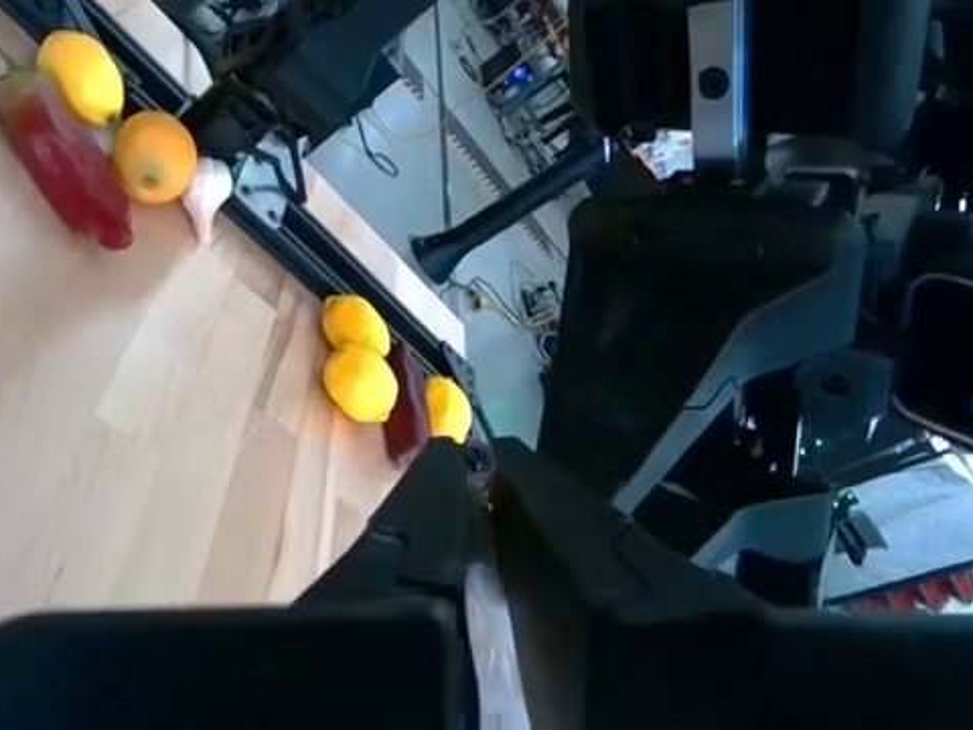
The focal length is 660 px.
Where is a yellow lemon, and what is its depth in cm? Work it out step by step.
Position in the image: (351, 321)
Edge pixels: (324, 317), (387, 329)
Size in the image = √((387 - 324)² + (329 - 317)²) = 64 px
Actual size ≈ 5.7 cm
Distance = focal length · actual size / size in the image = 660 · 5.7 / 64 = 58.8 cm
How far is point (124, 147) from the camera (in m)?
0.448
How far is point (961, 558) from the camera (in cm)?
367.5
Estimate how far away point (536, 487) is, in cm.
8.5
